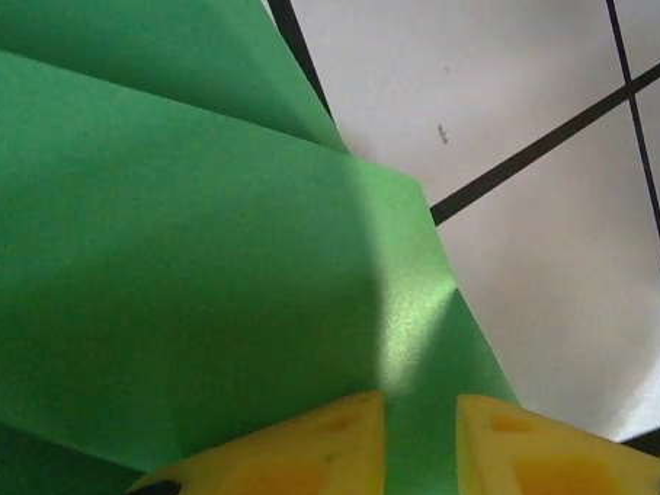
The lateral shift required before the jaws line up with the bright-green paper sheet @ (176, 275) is 3 cm left.
